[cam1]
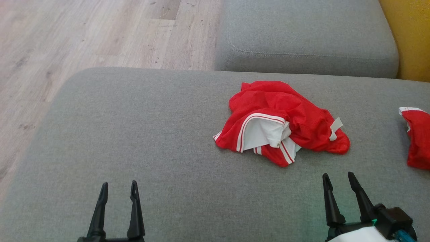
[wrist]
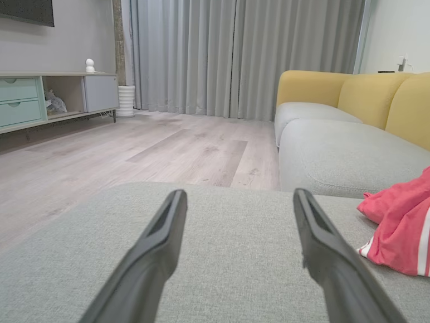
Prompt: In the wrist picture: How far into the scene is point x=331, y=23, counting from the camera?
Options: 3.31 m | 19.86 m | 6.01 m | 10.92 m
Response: 3.31 m

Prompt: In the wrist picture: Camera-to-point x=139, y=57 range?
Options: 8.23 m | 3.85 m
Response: 3.85 m

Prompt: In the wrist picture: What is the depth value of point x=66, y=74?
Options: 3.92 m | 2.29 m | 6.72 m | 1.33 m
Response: 2.29 m

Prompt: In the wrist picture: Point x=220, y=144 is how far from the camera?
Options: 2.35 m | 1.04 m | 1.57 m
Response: 2.35 m

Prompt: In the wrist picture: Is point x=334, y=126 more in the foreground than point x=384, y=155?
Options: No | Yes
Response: No

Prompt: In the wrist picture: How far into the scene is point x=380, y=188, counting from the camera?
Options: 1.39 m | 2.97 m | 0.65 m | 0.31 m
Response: 0.65 m

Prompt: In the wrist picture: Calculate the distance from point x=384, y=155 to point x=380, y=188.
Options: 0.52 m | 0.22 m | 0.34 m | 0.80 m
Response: 0.22 m

